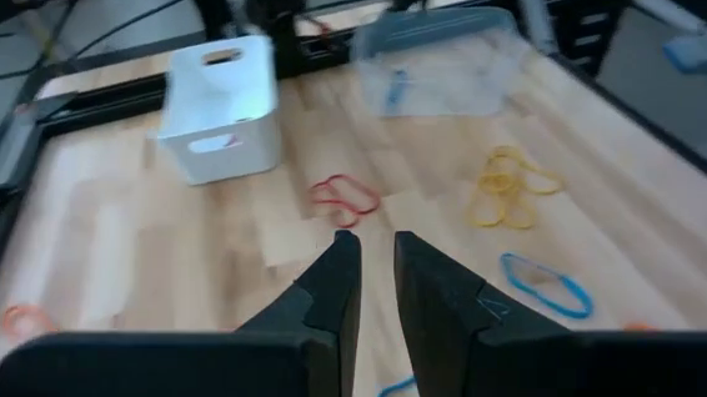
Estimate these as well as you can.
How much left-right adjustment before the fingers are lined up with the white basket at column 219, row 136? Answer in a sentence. Measured sideways from the fingers, the position of the white basket at column 219, row 136 is 5.5 in left.
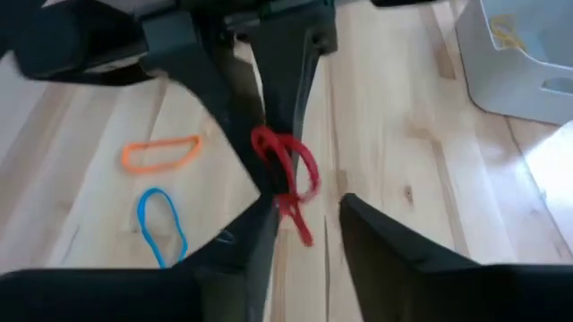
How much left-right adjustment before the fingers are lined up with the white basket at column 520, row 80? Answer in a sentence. Measured sideways from the fingers, the position of the white basket at column 520, row 80 is 9.2 in right.
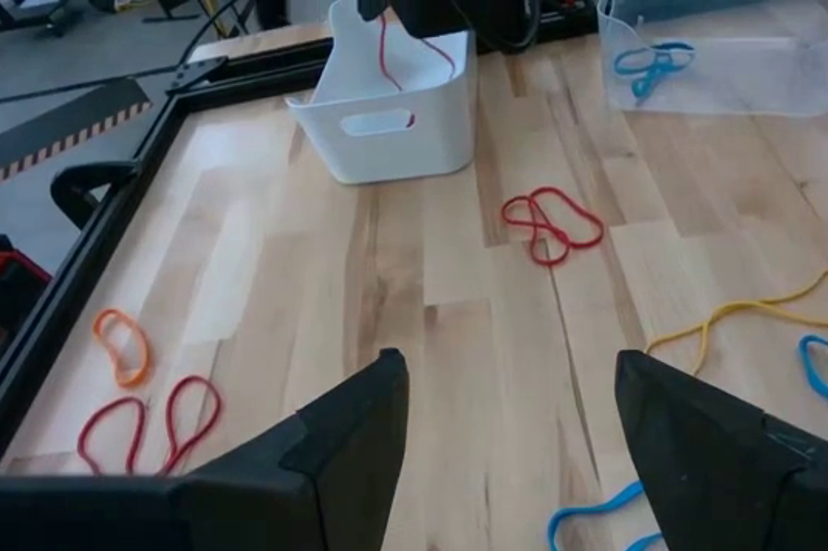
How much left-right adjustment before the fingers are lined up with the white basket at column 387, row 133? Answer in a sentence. Measured sideways from the fingers, the position of the white basket at column 387, row 133 is 2.9 in left.
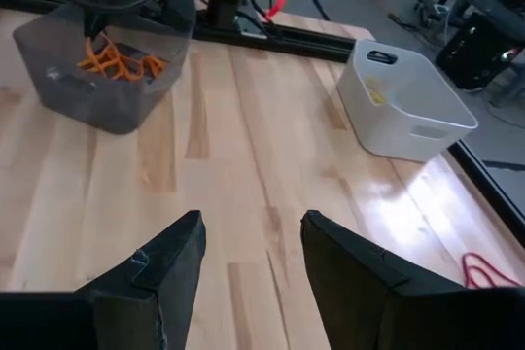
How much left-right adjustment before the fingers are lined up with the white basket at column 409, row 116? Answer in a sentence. Measured sideways from the fingers, the position of the white basket at column 409, row 116 is 8.6 in right.
